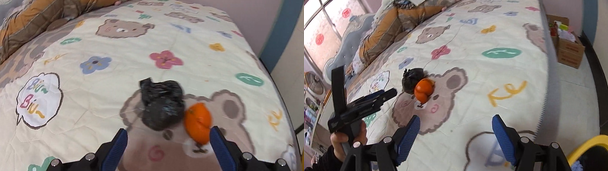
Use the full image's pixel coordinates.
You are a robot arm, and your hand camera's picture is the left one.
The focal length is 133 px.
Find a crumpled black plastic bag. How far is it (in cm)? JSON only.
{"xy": [162, 104], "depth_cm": 16.5}
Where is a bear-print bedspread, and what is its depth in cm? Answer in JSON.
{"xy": [103, 82], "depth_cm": 24.5}
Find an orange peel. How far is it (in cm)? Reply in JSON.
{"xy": [198, 122], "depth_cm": 17.6}
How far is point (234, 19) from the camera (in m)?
1.219
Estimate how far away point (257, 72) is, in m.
0.351
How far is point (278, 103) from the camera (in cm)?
27.6
